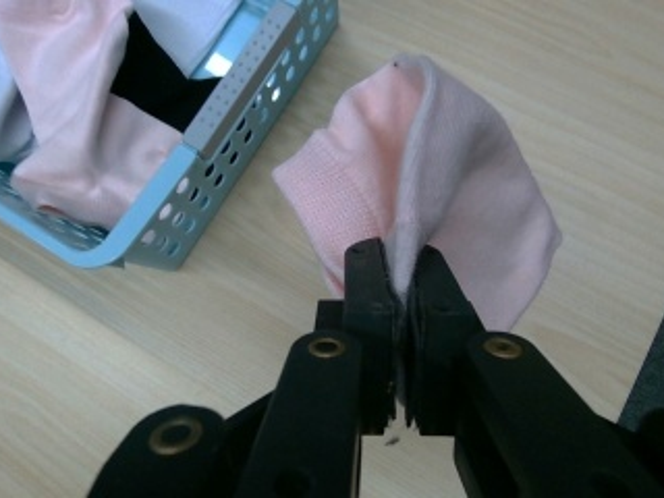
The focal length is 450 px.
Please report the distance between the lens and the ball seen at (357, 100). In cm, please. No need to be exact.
not visible
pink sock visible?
yes
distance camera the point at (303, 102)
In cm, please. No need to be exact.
28 cm
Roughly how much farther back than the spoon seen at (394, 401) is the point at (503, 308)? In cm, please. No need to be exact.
spoon not found
